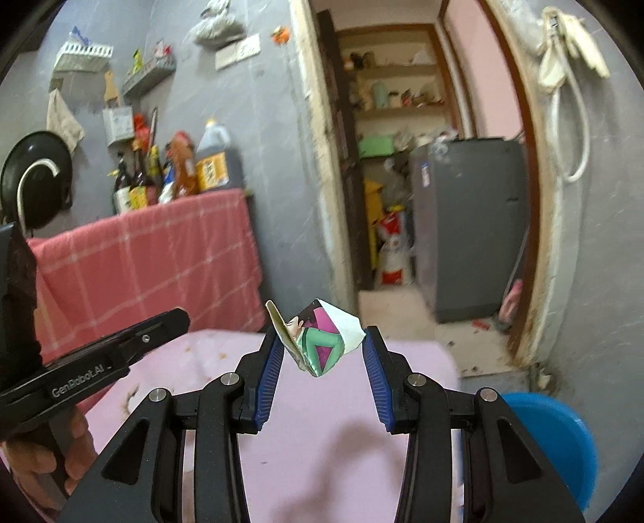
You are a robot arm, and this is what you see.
Operator: What depth does the camera see the pink table seen at <323, 443> at in centimeters? Digits only.
Robot: 17.8
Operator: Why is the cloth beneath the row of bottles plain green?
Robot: The cloth beneath the bottles is not plain green; it is pinkish red with a checked pattern.
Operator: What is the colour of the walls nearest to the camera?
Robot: Grey
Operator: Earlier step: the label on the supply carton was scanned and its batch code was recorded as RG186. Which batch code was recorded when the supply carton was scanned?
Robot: RG186
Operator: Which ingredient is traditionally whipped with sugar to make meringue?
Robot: Egg whites
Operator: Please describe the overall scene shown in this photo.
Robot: A hand-held gripper holds a crumpled, multicoloured piece of material above a pale pink surface in a room with grey walls. Bottles stand on a ledge draped with cloth to the left, and a doorway leads to an area with shelves. A large grey, box-shaped object stands beyond the doorway.
